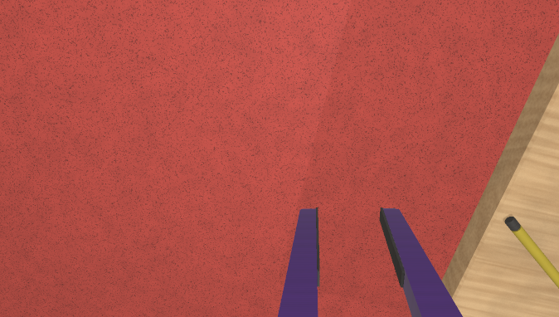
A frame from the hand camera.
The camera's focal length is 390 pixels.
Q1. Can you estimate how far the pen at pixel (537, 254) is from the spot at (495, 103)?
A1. 97.7 centimeters

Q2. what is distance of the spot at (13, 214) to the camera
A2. 140.0 centimeters

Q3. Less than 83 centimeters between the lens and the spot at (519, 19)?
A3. no

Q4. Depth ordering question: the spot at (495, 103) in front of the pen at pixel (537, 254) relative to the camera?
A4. no

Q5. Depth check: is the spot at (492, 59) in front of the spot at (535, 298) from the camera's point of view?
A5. no

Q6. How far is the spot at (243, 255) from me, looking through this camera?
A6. 140.5 centimeters

